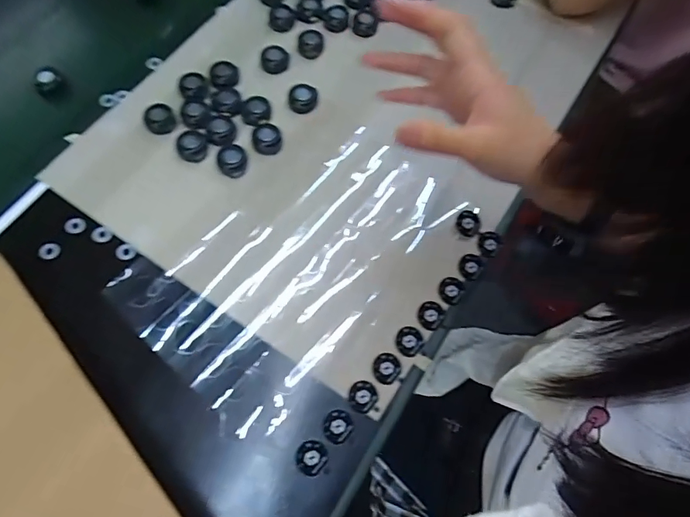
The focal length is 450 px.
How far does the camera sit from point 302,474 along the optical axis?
328 millimetres

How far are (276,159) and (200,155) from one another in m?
0.070

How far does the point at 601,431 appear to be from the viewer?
0.245 metres

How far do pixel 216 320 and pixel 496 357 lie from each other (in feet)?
0.885

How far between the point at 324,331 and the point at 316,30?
32.1 cm

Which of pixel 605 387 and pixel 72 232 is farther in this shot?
pixel 72 232

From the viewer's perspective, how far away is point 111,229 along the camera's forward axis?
387 millimetres

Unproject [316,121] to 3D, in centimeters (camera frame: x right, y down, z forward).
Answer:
(-2.8, -13.4, 44.3)

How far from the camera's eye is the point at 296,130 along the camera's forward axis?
17.23 inches

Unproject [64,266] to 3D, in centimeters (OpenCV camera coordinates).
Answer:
(-23.7, 0.7, 37.4)

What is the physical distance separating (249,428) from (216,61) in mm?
354

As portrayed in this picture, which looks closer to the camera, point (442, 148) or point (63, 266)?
point (442, 148)

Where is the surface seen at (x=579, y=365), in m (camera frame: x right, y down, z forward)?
(0.136, 0.062, 0.265)

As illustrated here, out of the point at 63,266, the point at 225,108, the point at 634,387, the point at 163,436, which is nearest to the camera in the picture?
the point at 634,387

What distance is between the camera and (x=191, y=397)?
33.8 cm

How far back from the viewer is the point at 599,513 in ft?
0.607

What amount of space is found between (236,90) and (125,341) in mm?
258

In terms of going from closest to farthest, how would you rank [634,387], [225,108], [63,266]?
[634,387]
[63,266]
[225,108]

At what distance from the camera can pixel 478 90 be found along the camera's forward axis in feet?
0.831

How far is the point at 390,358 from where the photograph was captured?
1.185 feet

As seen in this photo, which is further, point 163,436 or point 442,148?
point 163,436

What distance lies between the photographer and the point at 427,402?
0.506 metres

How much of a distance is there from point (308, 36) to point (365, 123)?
4.55 inches
